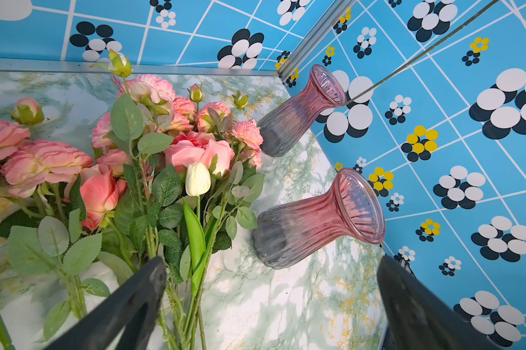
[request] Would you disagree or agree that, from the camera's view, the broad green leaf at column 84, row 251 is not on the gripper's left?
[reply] disagree
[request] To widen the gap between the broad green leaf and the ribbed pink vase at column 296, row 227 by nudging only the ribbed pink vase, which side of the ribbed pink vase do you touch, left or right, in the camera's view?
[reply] left
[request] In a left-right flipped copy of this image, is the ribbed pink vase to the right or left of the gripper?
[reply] left
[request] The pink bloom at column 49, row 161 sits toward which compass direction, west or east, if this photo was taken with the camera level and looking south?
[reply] east
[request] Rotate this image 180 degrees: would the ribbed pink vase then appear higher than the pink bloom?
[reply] yes
